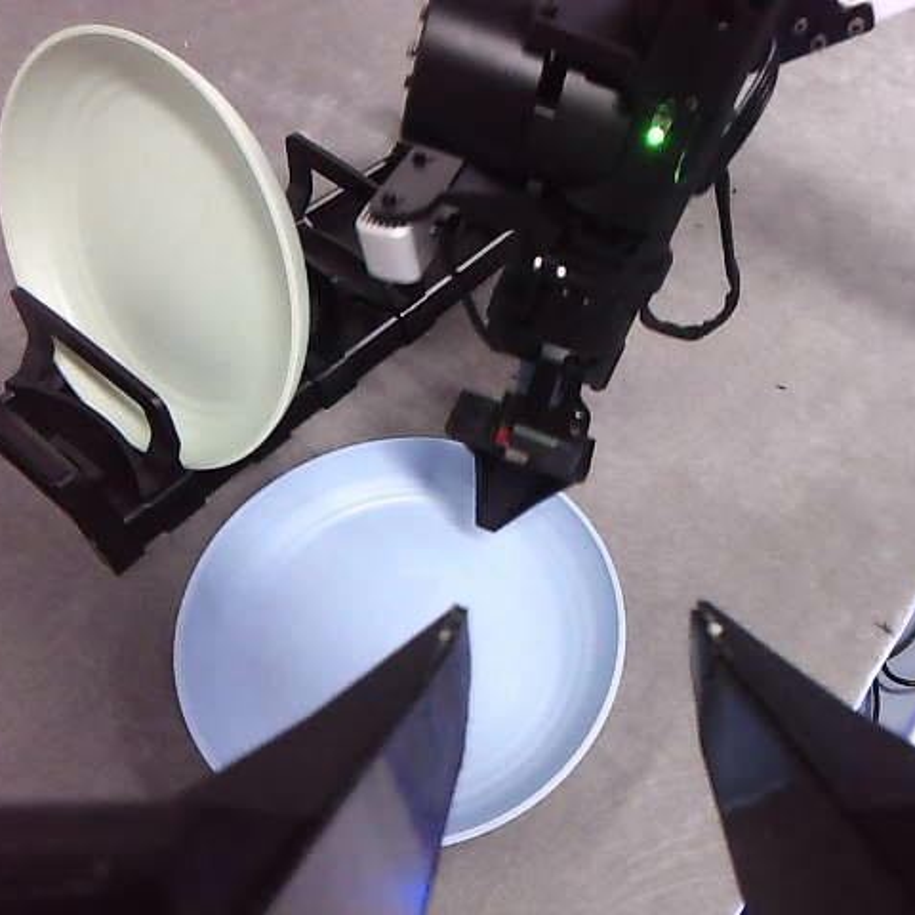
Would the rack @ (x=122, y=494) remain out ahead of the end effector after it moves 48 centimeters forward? no
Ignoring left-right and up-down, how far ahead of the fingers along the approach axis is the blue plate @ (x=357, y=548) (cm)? 27.8 centimeters
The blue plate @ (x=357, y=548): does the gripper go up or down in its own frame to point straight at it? down
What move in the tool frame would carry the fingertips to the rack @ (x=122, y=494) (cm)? left: 22.1 centimeters, then down: 9.1 centimeters, then forward: 27.2 centimeters
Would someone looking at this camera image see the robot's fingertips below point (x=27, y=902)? no
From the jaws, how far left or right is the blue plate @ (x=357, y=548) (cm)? left: 11.2 centimeters
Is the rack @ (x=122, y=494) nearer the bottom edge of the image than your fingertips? no
